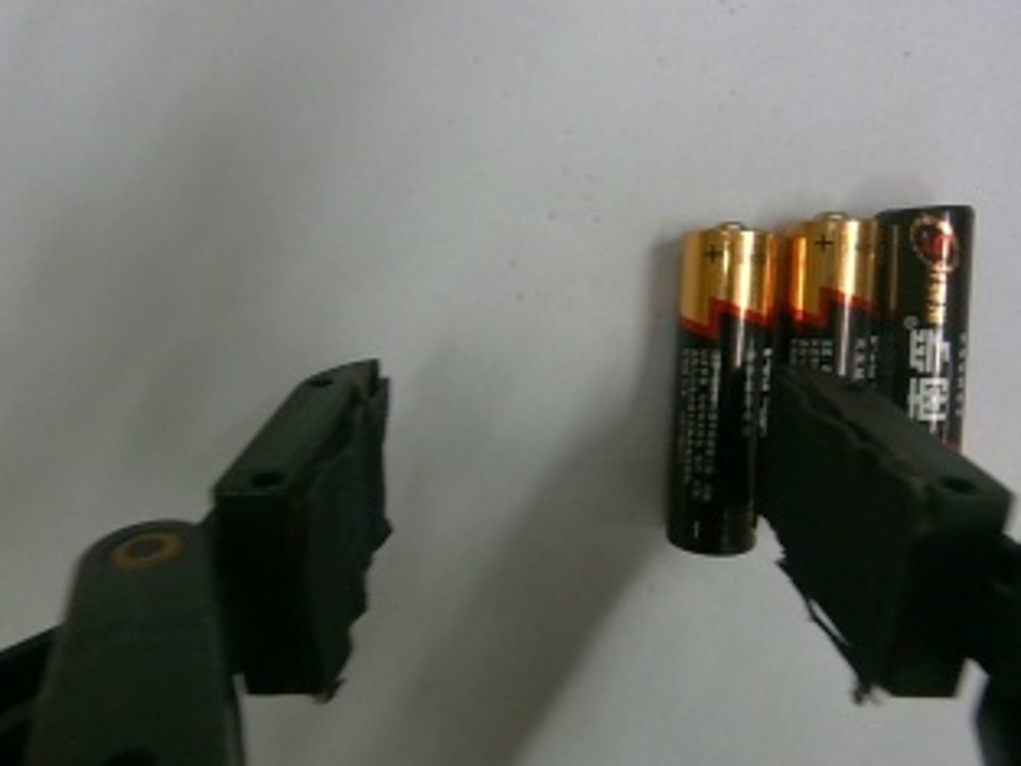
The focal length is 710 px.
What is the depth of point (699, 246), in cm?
11.0
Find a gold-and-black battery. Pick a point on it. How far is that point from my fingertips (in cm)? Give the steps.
Where the fingertips would meet: pixel (572, 438), depth ~ 11.4 cm
Gold-and-black battery: pixel (830, 242), depth ~ 10.6 cm
Forward = object depth - fingertip depth = 10.6 - 11.4 = -0.8 cm
Right of the fingertips ~ 3.8 cm
Down from the fingertips ~ -3.0 cm
Distance = sqrt(forward**2 + right**2 + down**2) = sqrt((-0.8)**2 + 3.8**2 + (-3.0)**2) = 4.9 cm
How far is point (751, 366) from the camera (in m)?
0.110
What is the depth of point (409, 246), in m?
0.112
